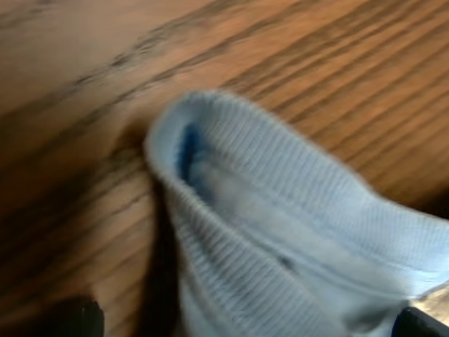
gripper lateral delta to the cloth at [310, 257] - 2 cm to the right.
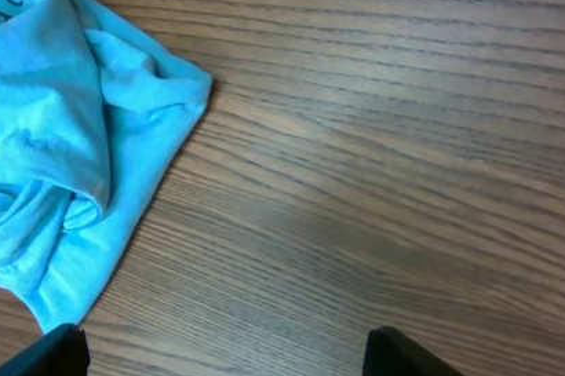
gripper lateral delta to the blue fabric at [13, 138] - 11 cm to the left.
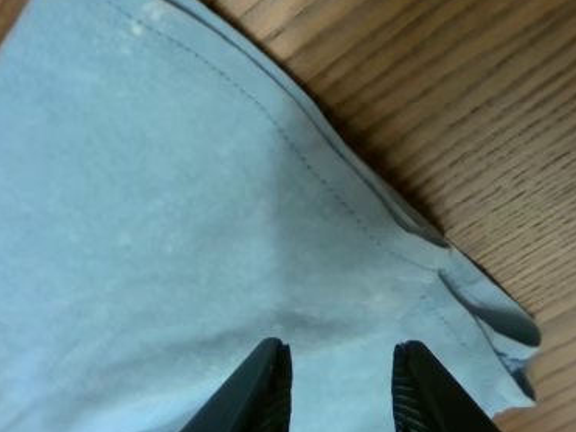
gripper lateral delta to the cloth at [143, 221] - 7 cm to the left.
